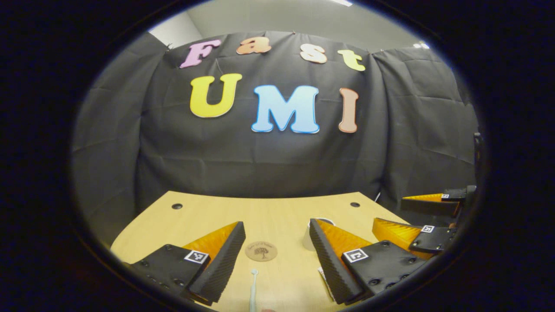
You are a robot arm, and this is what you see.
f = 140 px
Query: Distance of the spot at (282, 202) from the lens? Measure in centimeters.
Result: The spot at (282, 202) sits about 75.4 cm away.
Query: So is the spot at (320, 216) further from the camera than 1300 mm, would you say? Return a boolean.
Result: False
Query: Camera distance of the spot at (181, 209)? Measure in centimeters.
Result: It's 52.0 cm away.
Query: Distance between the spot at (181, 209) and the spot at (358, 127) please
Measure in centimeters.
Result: The distance is about 123.3 cm.
